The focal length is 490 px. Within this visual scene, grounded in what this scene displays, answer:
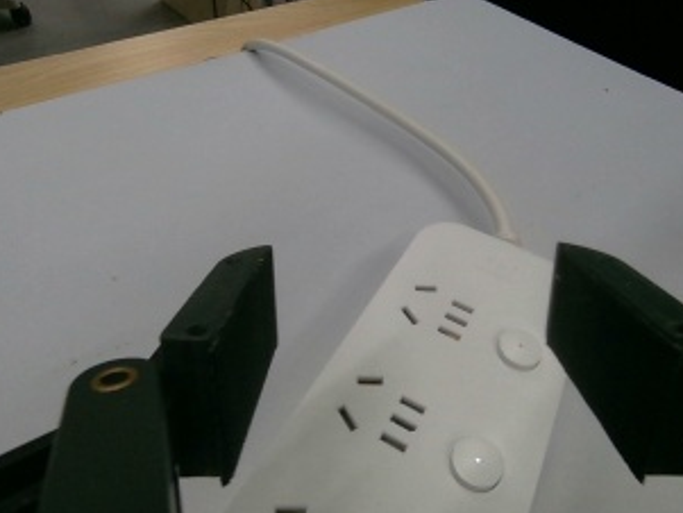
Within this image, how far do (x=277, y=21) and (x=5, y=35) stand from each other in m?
1.54

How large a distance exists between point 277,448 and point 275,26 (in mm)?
371

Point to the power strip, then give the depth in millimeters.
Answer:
(436, 398), 143 millimeters

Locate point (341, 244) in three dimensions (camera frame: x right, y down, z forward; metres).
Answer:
(0.000, -0.006, 0.224)

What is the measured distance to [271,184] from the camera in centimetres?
24.8

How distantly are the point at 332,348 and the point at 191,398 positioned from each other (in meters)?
0.12

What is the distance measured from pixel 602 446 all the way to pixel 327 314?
11.0cm

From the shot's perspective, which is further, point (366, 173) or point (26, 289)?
point (366, 173)

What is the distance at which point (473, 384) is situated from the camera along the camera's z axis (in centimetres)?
14.7

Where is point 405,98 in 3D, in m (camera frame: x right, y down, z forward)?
(0.041, -0.101, 0.315)

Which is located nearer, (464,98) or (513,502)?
(513,502)

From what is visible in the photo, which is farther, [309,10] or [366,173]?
[309,10]

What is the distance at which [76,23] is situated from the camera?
5.244ft

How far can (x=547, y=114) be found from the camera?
0.32 meters

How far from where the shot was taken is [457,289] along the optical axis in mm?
171

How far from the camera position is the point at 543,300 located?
0.557 ft

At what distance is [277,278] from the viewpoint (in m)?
0.21

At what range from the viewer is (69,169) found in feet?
0.81
